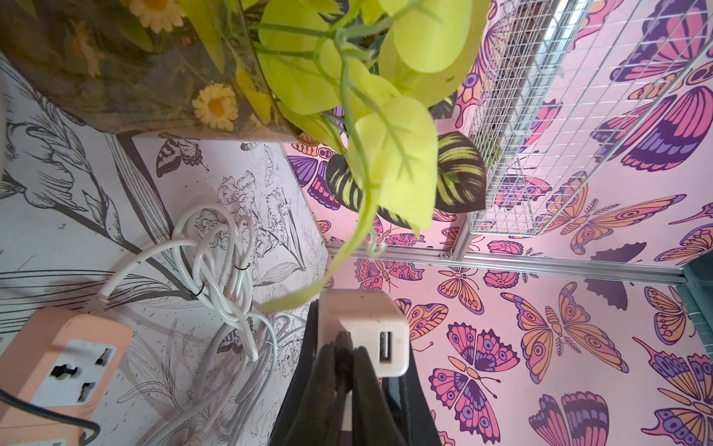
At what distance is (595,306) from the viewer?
0.647 metres

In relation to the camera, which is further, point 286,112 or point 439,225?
point 439,225

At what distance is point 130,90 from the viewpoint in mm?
146

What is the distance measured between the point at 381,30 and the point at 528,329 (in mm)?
797

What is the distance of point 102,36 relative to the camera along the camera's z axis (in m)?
0.126

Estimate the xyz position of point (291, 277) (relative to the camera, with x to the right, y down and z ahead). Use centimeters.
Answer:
(-11.6, 12.0, 54.0)

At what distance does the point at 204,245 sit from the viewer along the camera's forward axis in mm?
267

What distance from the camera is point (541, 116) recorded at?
395 millimetres

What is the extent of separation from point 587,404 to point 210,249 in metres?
0.825

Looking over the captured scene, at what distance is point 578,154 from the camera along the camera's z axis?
43.9 cm

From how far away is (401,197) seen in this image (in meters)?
0.093

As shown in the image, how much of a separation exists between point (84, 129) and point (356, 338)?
0.234m

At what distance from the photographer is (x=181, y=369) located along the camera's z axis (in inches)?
10.71

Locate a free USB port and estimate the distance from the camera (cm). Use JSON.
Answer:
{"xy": [383, 346], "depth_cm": 10.6}

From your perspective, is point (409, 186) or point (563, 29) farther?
point (563, 29)

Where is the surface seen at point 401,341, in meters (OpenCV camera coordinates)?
(0.024, 0.049, 0.107)

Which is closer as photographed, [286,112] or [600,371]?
[286,112]

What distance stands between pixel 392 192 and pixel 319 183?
20.44 inches
